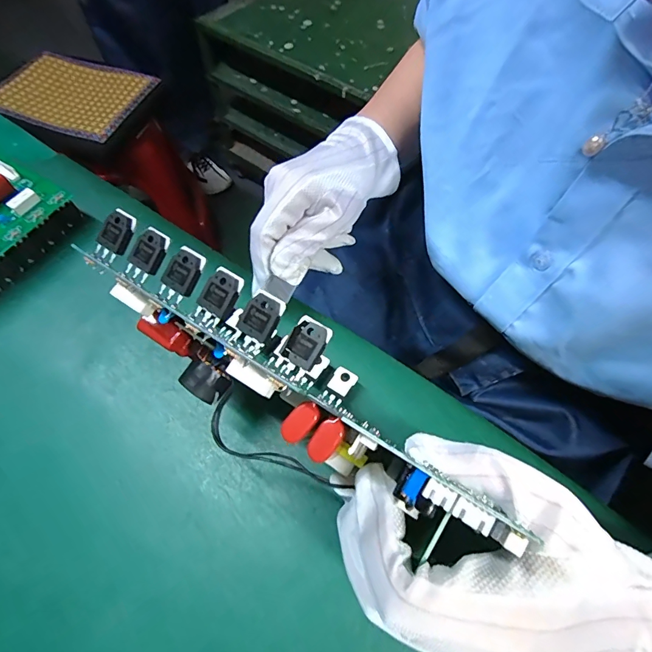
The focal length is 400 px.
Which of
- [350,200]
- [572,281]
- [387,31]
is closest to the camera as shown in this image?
[572,281]

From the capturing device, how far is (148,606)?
229 mm

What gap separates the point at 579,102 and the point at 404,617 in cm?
25.1

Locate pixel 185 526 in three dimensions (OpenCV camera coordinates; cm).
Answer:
(-8.7, 12.4, 24.9)

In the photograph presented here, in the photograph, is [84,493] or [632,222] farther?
[84,493]

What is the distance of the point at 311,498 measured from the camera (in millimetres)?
249

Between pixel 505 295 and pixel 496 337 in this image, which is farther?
pixel 496 337

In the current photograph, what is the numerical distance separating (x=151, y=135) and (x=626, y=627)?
1043 mm

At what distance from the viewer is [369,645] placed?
214mm

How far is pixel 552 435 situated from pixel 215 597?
28.5cm

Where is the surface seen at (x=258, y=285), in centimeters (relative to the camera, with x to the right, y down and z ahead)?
(-5.0, -3.0, 29.5)

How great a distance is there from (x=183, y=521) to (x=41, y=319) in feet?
0.661

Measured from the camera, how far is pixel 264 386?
0.176 meters

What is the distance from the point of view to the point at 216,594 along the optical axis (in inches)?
9.09

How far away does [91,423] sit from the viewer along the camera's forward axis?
0.274 meters

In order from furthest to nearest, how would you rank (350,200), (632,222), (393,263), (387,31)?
(387,31) → (393,263) → (350,200) → (632,222)

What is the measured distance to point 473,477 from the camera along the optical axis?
171 mm

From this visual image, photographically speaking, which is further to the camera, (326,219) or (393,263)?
(393,263)

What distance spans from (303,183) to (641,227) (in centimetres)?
19.6

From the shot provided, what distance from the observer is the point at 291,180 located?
27.2 cm

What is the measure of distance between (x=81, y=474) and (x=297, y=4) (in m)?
1.264

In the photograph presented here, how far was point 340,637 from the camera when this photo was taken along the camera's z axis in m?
0.215

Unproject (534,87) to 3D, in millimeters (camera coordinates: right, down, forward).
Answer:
(124, -141, 238)
